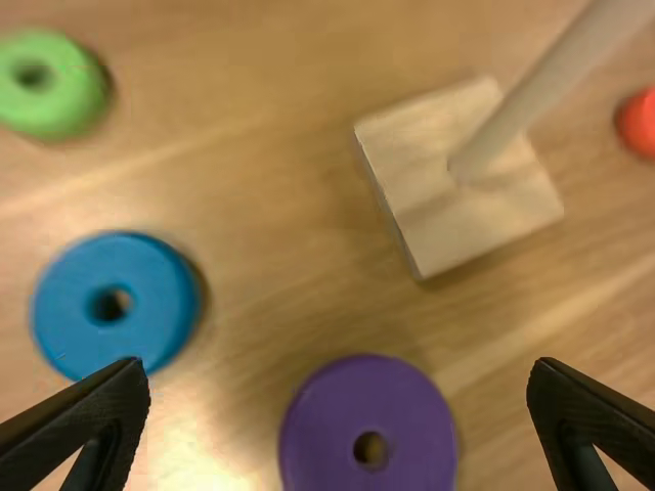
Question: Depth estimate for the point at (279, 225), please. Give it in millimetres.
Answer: 202

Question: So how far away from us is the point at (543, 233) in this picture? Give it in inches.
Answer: 8.5

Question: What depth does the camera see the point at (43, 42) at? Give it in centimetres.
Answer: 19.1

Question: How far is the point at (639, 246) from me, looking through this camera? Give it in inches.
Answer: 8.7

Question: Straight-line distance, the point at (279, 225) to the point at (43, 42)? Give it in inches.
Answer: 5.7

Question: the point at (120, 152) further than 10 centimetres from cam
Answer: yes

